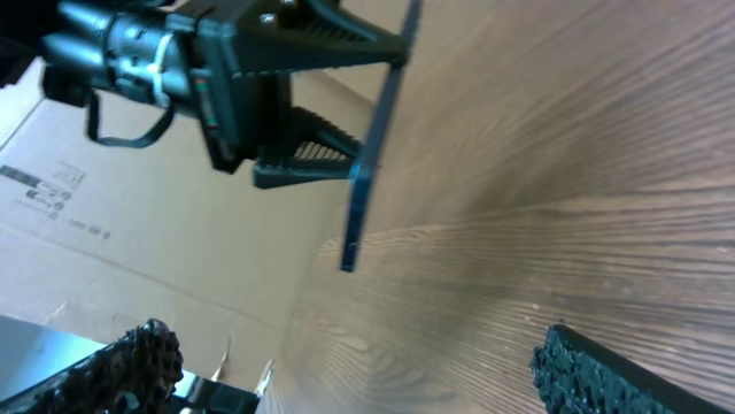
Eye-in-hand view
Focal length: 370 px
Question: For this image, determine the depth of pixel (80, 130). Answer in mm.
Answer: 760 millimeters

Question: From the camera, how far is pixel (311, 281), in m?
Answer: 0.860 meters

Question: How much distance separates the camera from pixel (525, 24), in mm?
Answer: 460 millimeters

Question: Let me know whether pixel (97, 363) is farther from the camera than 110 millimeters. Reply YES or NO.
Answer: NO

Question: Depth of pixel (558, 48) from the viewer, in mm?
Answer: 373 millimeters

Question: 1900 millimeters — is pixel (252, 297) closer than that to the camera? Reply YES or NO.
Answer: YES

